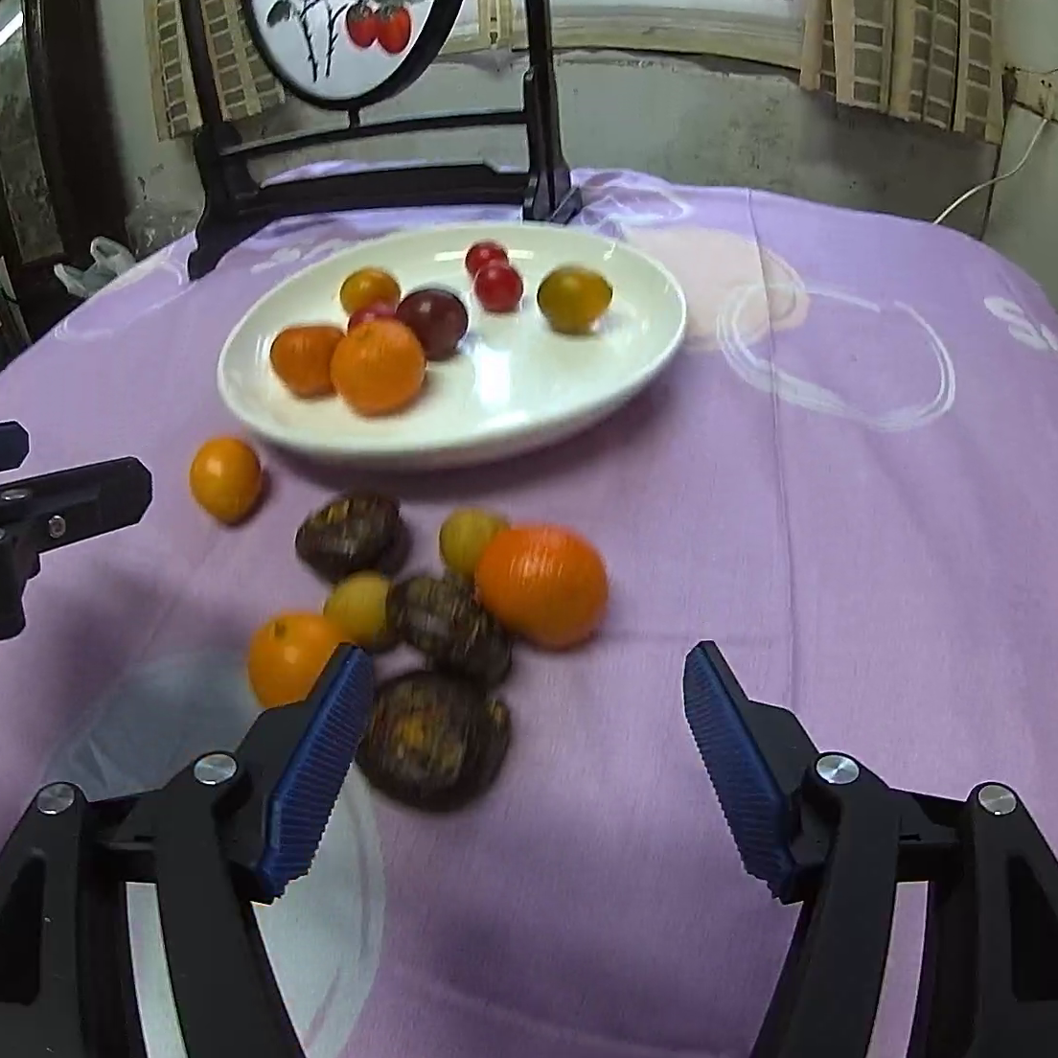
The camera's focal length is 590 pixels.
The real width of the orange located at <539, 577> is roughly 4.2 centimeters.
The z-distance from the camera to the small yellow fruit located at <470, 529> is 20.5 centimeters.
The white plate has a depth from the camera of 28.9 centimeters.
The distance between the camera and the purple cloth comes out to 22.8 centimeters.
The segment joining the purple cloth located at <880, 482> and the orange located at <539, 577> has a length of 16.3 centimeters.
